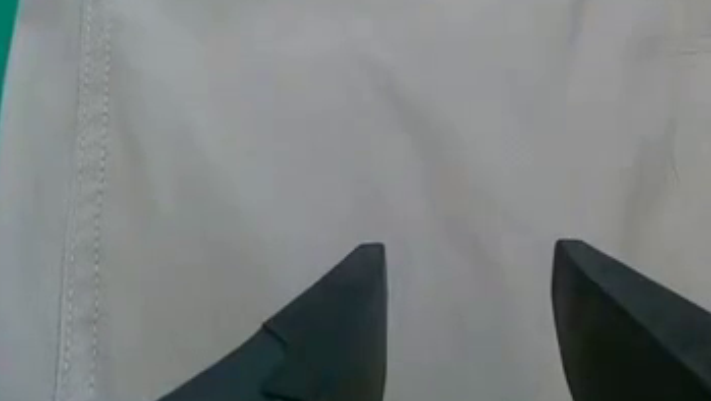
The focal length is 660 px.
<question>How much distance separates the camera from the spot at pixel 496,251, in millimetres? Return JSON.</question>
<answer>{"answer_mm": 201}</answer>
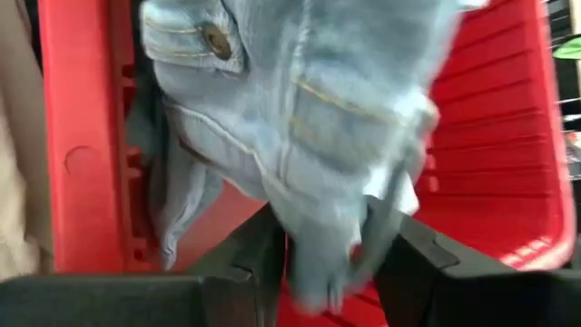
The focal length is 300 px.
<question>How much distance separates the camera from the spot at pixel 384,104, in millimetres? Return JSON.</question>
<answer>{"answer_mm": 63}</answer>
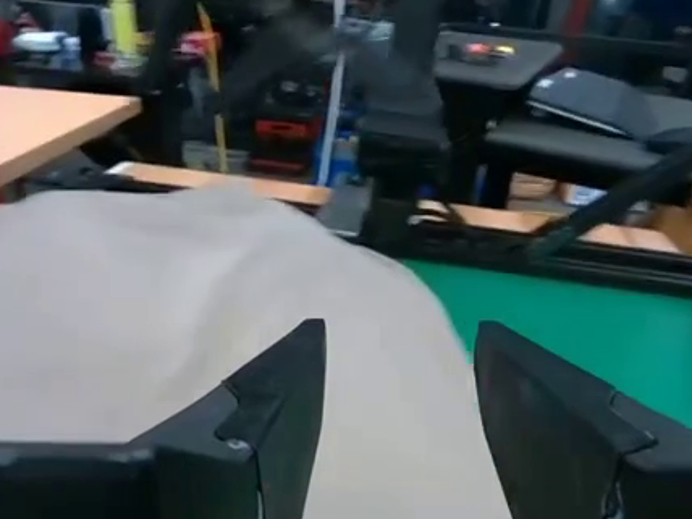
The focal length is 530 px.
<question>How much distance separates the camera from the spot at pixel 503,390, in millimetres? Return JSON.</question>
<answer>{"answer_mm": 90}</answer>
